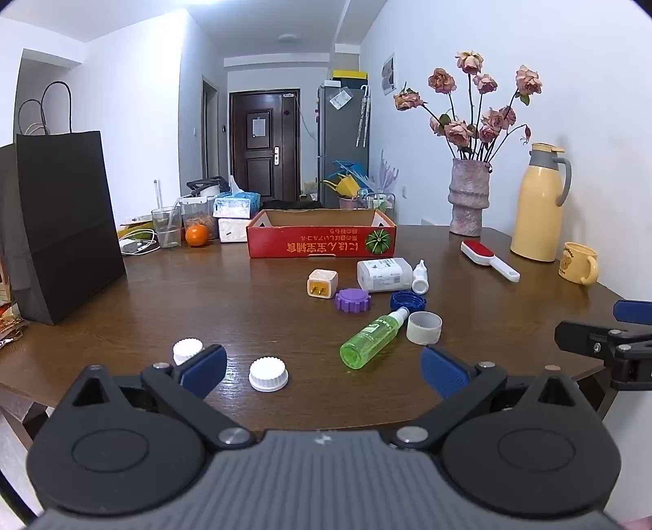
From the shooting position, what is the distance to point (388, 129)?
8.168ft

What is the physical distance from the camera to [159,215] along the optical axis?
71.0cm

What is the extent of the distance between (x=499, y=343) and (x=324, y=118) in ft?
10.733

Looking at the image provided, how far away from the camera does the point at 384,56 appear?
2315mm

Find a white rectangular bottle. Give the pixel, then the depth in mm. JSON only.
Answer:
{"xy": [385, 275], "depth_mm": 491}

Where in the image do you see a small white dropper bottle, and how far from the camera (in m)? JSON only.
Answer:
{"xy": [421, 277], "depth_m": 0.502}

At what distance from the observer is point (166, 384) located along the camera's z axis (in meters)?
0.076

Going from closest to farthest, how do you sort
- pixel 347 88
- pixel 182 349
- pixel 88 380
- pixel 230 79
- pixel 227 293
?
pixel 88 380, pixel 182 349, pixel 227 293, pixel 347 88, pixel 230 79

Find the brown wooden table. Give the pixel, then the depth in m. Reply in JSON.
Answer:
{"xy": [122, 306], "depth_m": 0.445}

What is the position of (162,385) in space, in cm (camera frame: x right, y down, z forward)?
(-4.7, 3.3, 7.5)

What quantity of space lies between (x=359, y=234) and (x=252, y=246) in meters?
0.236

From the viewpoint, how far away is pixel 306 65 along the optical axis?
4153 mm

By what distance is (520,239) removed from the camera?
703 millimetres

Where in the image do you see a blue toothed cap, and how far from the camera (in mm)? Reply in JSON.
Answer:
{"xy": [408, 302], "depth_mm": 441}

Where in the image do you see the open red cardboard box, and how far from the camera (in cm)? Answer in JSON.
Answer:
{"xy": [322, 243], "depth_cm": 66.2}

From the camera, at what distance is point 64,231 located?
0.393 m

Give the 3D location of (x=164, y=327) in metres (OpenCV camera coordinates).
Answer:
(-0.233, 0.081, 0.392)

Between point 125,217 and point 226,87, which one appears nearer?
point 125,217

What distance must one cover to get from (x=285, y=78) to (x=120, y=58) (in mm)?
2782

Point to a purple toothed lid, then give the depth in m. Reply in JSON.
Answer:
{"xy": [353, 301], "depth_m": 0.445}

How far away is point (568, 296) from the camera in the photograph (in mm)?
476

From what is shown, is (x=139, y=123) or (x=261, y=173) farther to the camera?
(x=261, y=173)

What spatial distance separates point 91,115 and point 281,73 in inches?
120.83
